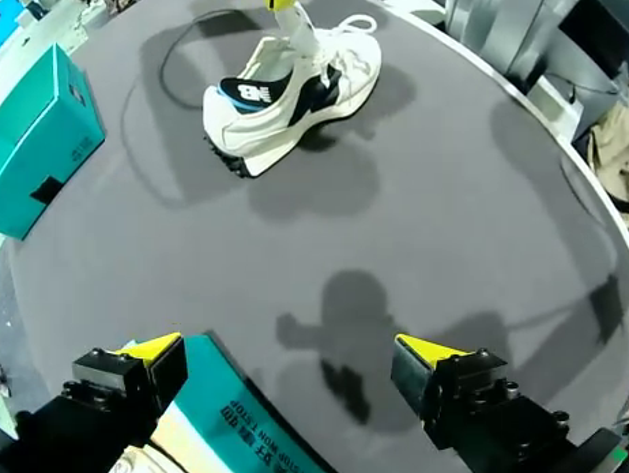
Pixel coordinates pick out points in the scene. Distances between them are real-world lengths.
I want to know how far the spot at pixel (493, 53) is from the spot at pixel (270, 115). Approximately 74.0 centimeters.
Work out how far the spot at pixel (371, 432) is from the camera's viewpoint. Approximately 27.1 centimeters.
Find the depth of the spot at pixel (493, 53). Approximately 57.8 centimeters.
